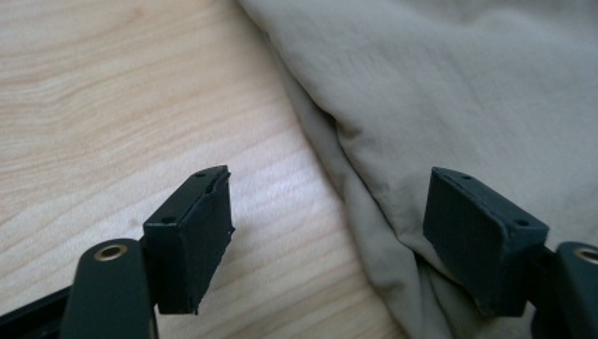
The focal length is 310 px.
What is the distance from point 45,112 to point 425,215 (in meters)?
0.155

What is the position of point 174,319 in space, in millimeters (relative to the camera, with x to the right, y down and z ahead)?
(-40, 48, 98)

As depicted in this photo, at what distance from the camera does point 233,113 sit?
13.5cm

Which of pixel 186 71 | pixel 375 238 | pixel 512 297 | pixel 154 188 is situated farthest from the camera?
pixel 186 71

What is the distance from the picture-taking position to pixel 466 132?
0.104 m

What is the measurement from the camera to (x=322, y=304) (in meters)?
0.103

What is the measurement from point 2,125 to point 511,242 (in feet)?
0.592

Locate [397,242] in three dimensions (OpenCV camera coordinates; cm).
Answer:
(2.9, 2.1, 9.0)

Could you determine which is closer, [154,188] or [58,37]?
[154,188]

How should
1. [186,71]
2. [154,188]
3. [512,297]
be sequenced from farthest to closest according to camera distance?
[186,71] → [154,188] → [512,297]

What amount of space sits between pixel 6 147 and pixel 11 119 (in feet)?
0.046

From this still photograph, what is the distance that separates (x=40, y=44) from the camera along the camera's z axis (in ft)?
0.481

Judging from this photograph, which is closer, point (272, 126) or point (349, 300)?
point (349, 300)

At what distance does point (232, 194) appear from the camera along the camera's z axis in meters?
0.118

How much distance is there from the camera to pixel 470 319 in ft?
0.266

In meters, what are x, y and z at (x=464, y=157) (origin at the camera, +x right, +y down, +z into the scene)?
(0.055, -0.004, 0.101)

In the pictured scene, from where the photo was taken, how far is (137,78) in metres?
0.141

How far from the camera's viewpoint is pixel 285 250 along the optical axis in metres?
0.110

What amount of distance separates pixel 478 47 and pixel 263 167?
9.9cm

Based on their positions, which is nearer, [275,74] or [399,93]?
[399,93]

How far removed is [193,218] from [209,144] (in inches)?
2.52

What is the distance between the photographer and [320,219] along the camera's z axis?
11.6 centimetres

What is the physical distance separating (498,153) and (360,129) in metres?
0.048
